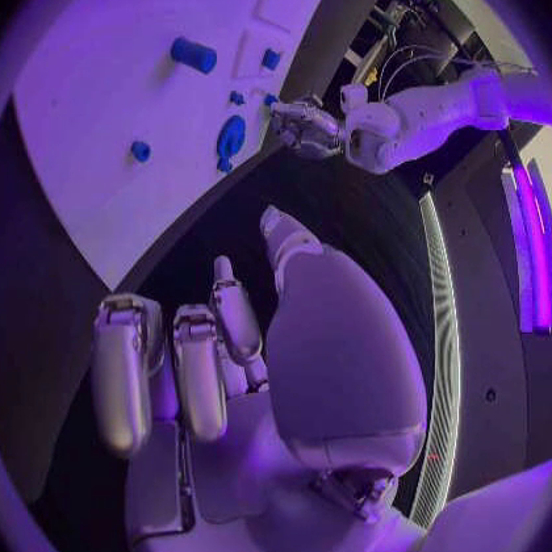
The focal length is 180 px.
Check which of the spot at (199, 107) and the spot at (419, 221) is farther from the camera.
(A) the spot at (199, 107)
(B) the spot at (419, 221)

B

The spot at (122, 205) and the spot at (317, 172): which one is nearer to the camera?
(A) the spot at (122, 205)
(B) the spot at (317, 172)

A

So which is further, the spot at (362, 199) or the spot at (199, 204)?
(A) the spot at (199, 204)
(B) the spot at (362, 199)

B

